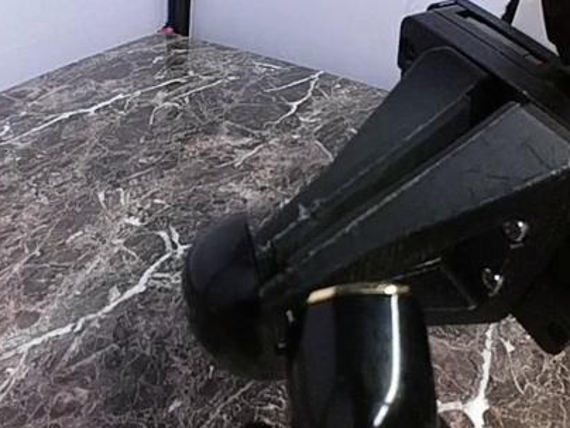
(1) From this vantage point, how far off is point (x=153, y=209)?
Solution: I'd estimate 367 mm.
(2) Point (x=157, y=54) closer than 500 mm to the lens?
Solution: No.
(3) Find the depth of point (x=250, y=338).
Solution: The depth is 85 mm.
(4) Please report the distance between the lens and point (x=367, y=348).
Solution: Around 66 mm.
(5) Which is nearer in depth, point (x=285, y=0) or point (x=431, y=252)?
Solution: The closer one is point (x=431, y=252).
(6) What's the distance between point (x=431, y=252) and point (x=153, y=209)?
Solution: Estimated: 305 mm.
